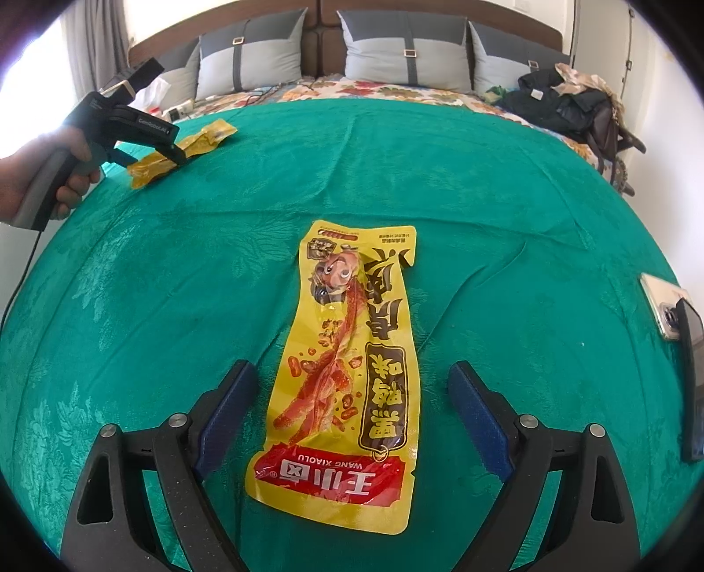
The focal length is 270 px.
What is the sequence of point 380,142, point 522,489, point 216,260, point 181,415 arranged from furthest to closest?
point 380,142 > point 216,260 > point 181,415 > point 522,489

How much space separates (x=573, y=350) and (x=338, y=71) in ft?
4.50

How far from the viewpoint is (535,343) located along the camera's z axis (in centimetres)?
12.1

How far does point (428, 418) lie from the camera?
103 millimetres

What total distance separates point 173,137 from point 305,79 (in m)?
1.05

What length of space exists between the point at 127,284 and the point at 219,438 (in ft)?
0.51

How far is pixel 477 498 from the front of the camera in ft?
0.26

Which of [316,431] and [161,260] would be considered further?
[161,260]

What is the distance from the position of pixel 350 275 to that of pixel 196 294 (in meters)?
0.09

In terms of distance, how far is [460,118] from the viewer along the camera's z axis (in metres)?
0.35

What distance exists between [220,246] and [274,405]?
11.8cm

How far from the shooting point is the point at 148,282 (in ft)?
0.50

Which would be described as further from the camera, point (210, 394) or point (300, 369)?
point (300, 369)

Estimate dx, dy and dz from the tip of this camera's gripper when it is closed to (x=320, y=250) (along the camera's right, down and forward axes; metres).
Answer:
(-0.018, -0.061, 0.030)

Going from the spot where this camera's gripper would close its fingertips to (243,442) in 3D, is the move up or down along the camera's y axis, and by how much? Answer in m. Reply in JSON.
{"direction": "down", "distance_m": 0.028}

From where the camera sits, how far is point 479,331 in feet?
0.42

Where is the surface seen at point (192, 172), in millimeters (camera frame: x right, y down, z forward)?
(-179, -136, 252)

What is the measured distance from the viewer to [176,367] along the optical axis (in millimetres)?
117

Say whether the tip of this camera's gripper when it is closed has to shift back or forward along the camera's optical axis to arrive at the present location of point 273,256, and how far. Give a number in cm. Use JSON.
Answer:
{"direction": "forward", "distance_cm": 3.2}

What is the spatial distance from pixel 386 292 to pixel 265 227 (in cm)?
10.1

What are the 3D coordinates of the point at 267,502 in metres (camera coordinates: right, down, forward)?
(-0.031, 0.082, 0.078)

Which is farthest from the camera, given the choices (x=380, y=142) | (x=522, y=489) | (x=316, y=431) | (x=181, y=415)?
(x=380, y=142)

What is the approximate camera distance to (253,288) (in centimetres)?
14.7

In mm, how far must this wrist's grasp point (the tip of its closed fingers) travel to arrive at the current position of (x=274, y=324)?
43

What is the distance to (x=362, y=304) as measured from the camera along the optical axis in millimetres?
126

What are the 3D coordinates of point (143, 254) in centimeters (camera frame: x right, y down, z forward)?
(-16.4, -3.0, 17.2)
